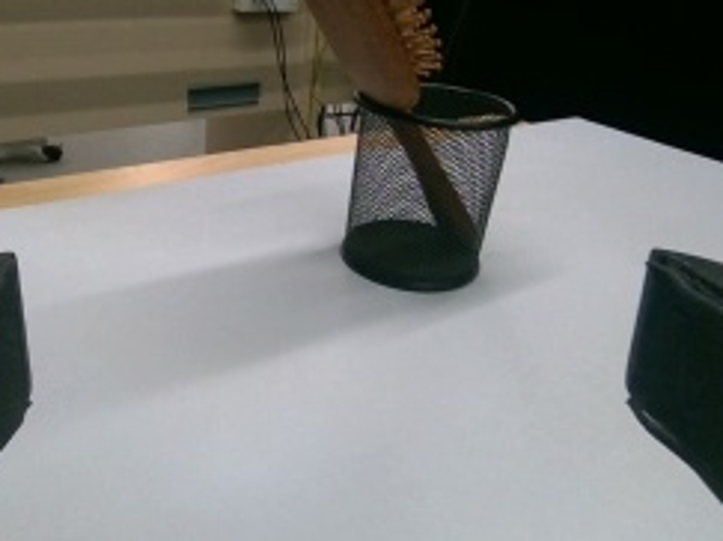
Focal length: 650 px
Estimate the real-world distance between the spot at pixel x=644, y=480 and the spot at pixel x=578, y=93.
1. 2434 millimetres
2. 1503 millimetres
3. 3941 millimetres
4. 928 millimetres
2
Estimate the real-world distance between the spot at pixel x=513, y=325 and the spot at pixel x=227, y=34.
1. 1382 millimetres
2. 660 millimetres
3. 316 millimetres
1
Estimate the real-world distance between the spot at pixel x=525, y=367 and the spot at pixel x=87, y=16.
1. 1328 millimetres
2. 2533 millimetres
1
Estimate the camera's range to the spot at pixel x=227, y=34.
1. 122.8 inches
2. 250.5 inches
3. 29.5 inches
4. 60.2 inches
4
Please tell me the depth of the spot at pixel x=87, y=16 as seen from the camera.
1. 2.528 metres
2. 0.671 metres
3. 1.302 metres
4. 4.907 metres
3
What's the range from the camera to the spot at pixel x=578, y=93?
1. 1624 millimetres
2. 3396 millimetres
1
